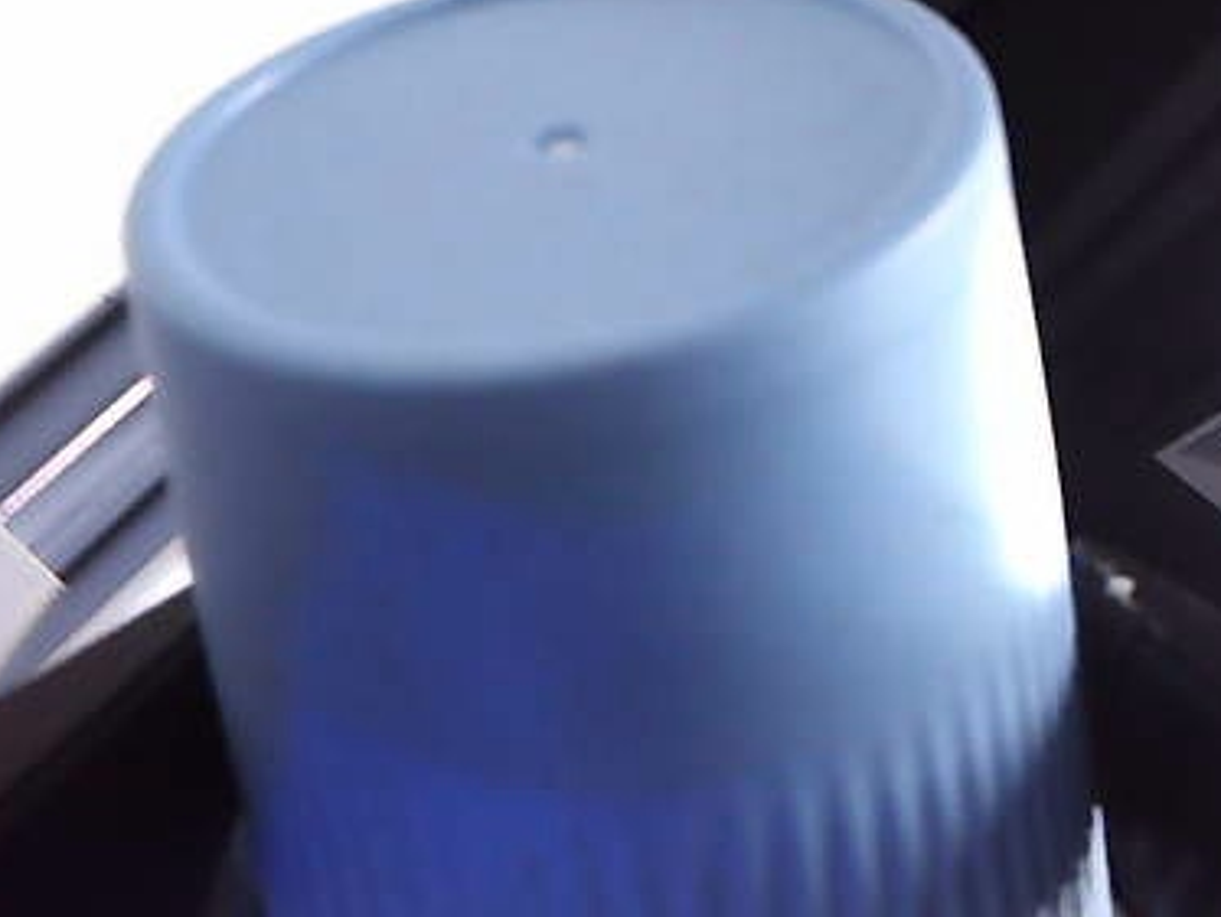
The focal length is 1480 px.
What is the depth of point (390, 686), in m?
0.087
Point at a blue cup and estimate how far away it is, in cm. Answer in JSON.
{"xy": [586, 301], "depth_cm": 8.2}
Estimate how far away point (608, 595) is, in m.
0.082
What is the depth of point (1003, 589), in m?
0.094
